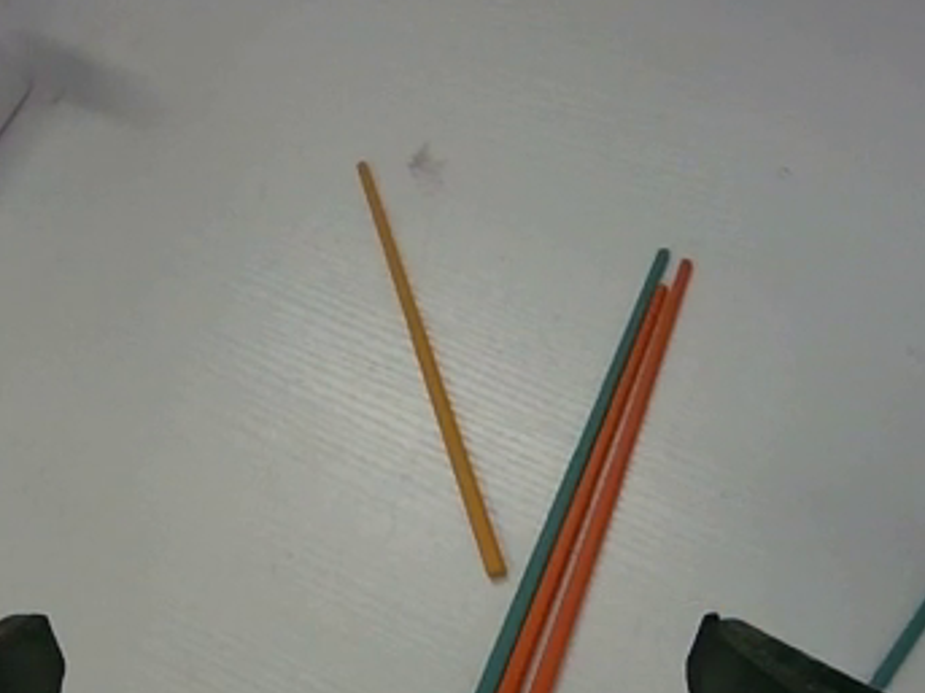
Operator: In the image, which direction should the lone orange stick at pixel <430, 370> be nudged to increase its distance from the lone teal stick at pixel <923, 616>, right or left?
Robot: left
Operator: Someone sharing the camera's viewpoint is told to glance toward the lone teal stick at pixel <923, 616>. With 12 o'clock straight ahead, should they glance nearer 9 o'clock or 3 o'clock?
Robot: 3 o'clock
